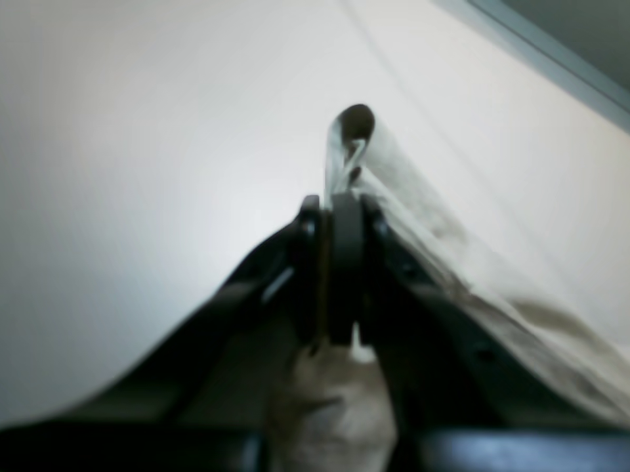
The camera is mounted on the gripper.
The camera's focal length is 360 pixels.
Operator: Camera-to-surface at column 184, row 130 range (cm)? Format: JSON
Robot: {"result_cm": 28.0}
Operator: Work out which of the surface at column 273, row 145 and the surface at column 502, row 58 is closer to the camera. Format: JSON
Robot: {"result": "surface at column 273, row 145"}
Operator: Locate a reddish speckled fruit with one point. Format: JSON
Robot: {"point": null}
